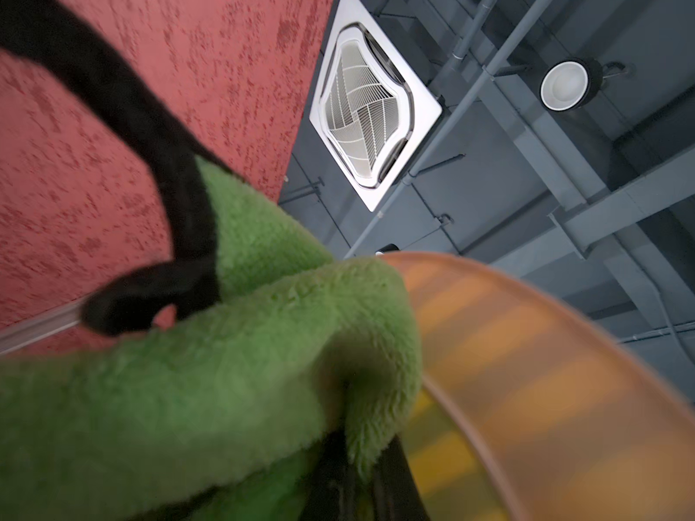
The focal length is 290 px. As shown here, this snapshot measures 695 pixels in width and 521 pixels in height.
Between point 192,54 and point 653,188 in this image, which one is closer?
point 192,54

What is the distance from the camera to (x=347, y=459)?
0.072 meters

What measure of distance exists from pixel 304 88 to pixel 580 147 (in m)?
1.616

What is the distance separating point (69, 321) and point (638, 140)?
2554 mm

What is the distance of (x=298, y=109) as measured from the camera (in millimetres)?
526

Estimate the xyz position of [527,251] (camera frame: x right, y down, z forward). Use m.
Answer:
(1.108, -0.051, 1.729)

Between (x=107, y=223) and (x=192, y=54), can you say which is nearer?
(x=192, y=54)

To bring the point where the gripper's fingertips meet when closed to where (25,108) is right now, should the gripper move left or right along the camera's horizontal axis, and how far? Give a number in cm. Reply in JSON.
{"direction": "left", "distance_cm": 33.2}

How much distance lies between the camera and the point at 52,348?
64.7cm

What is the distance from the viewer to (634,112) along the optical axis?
1.547m

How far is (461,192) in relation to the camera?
2.492 metres

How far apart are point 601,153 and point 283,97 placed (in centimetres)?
184.8

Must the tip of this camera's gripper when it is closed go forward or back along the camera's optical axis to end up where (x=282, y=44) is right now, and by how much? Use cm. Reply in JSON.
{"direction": "forward", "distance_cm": 30.9}

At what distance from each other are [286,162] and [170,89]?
0.280m

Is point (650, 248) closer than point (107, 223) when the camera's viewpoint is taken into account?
No

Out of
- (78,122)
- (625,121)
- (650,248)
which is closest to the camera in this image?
(78,122)

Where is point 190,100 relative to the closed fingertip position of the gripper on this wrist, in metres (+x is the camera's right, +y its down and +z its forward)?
(-0.214, -0.250, 0.305)

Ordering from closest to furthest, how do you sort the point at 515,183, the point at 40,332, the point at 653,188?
the point at 40,332 < the point at 653,188 < the point at 515,183

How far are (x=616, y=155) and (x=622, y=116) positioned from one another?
21.2 centimetres

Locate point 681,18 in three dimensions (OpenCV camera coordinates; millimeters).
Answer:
(1619, -1097, 1311)

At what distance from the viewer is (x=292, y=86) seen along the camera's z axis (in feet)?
1.562

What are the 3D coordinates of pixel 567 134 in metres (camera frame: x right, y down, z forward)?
(1.137, -0.608, 1.438)

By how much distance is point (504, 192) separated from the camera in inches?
87.09

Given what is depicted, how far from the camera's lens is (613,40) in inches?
59.53

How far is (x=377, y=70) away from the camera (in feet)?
5.730

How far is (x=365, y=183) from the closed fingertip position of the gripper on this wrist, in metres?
2.204
